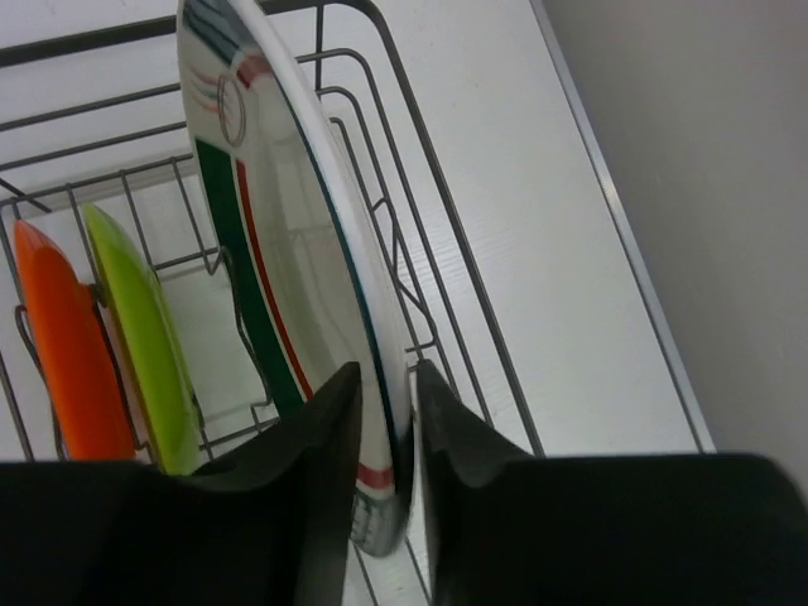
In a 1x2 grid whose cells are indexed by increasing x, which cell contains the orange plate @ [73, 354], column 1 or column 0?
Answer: Column 0
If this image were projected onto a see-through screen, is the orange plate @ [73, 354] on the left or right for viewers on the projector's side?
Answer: Left
